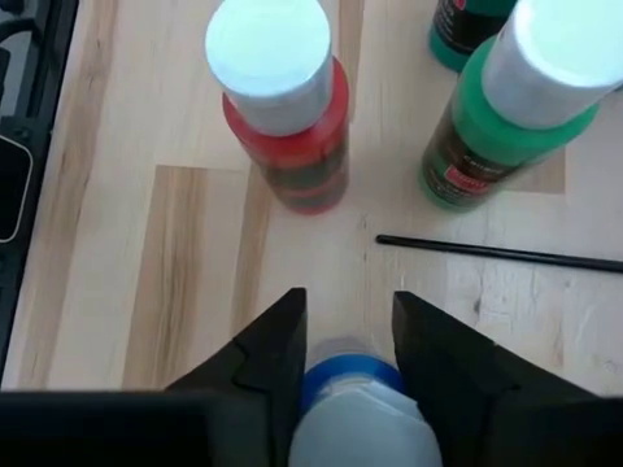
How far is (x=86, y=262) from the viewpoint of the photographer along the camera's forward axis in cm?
18.7

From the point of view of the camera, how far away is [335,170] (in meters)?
0.138

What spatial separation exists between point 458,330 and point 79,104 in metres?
0.200

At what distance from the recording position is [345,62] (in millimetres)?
192

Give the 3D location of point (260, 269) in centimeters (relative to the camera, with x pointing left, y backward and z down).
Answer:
(2.2, -18.0, 1.5)

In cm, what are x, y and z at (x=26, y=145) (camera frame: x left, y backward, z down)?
(12.9, -18.9, -4.0)

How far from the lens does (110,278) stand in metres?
0.185

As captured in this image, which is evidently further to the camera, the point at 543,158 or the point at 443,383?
the point at 543,158

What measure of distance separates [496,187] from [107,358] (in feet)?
0.553

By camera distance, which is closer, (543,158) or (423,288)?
(543,158)

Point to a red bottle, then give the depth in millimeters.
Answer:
(282, 123), 97 millimeters

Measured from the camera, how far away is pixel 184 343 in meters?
0.178

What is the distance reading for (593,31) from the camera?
81mm

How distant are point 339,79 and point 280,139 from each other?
2.1 cm

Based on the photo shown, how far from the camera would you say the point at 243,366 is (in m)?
0.066

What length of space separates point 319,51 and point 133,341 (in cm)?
14.8

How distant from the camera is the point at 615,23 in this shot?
0.081 metres

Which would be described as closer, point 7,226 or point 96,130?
point 7,226
